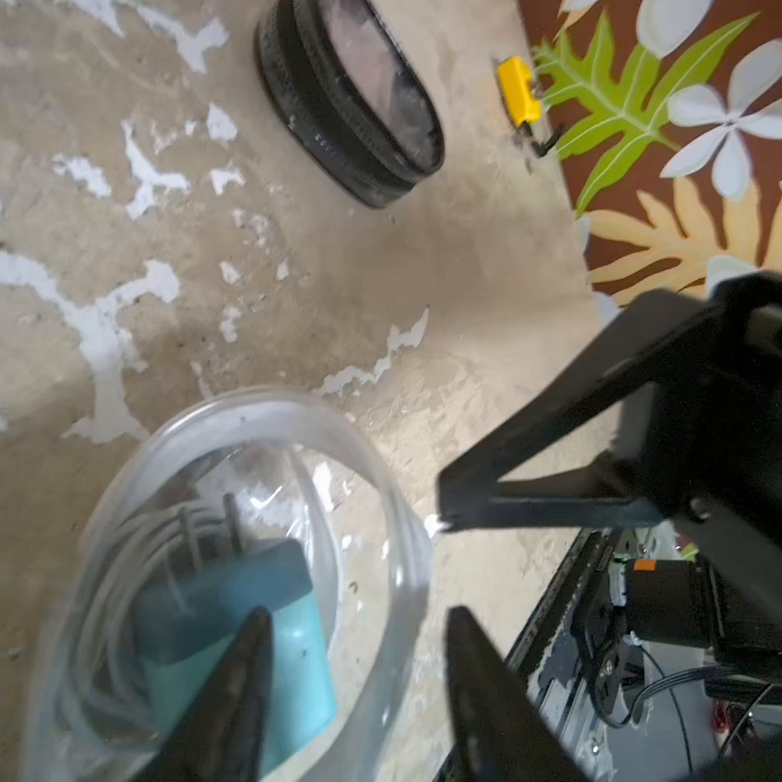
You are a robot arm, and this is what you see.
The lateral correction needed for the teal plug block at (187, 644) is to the left.
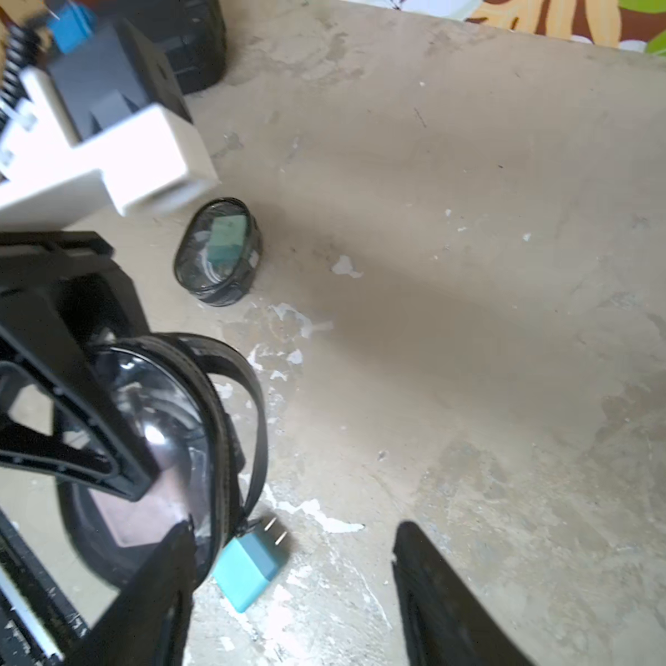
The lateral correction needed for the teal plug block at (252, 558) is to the left.
